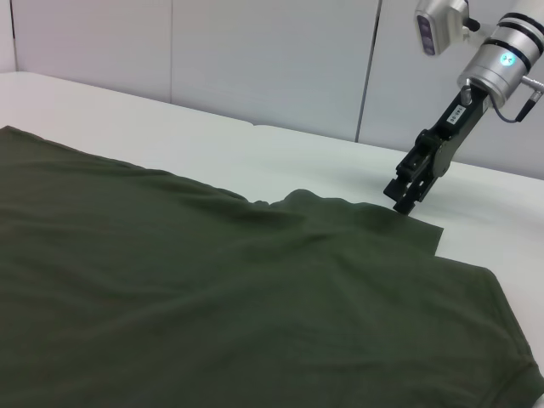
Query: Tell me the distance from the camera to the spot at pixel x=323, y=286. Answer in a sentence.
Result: In camera coordinates, the spot at pixel x=323, y=286 has a depth of 43.8 centimetres.
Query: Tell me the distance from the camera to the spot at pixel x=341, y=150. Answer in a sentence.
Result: In camera coordinates, the spot at pixel x=341, y=150 has a depth of 84.2 centimetres.
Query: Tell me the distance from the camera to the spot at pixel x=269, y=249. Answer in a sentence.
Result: In camera coordinates, the spot at pixel x=269, y=249 has a depth of 48.9 centimetres.
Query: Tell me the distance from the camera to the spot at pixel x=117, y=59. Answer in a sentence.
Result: In camera coordinates, the spot at pixel x=117, y=59 has a depth of 105.3 centimetres.
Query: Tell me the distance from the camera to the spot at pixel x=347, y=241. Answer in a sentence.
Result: In camera coordinates, the spot at pixel x=347, y=241 has a depth of 51.6 centimetres.
